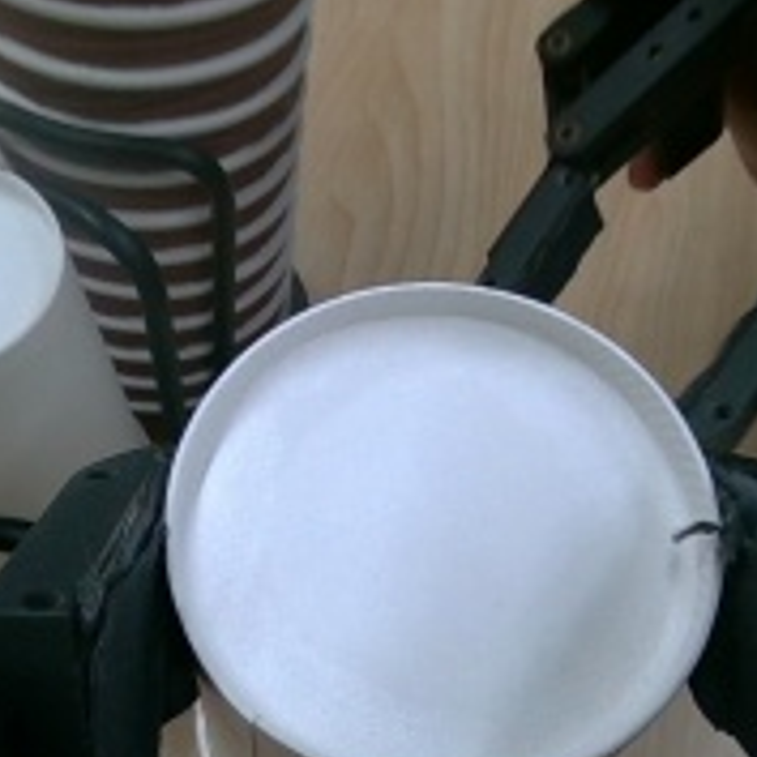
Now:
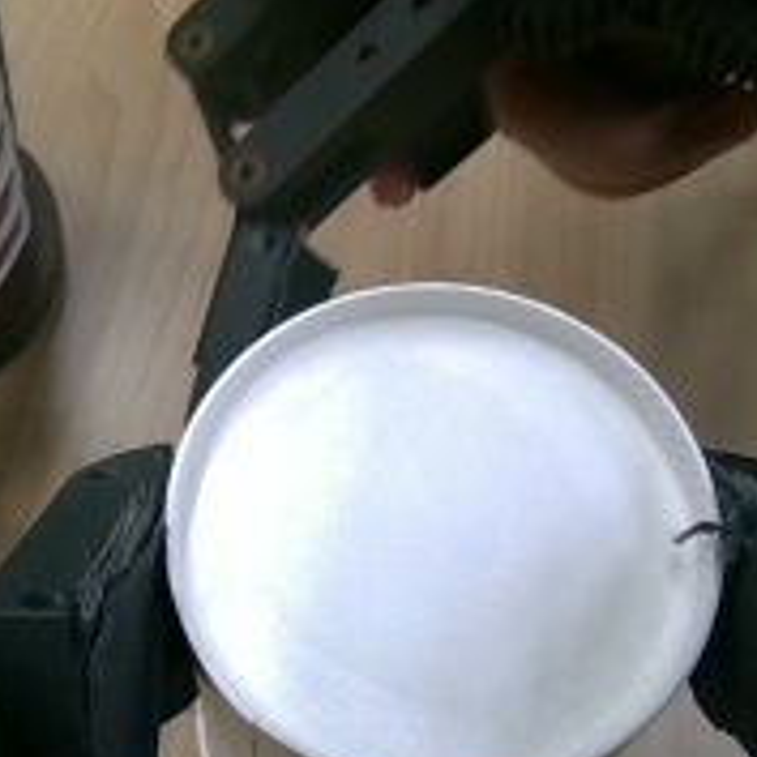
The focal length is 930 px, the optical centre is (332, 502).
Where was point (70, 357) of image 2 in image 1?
hidden
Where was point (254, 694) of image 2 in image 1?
moved
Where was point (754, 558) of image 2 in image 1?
on the gripper
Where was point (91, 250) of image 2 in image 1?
hidden
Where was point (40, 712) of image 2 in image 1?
on the gripper
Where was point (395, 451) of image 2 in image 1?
moved
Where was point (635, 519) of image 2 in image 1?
moved
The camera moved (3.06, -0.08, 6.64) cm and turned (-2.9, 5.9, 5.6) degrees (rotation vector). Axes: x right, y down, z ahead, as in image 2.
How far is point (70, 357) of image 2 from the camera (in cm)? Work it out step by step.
Same point in image 1: hidden, so can't triangulate
Depth ≈ 25.9 cm
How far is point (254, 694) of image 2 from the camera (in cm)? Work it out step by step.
Same point in image 1: it moved, so can't triangulate
Depth ≈ 7.8 cm
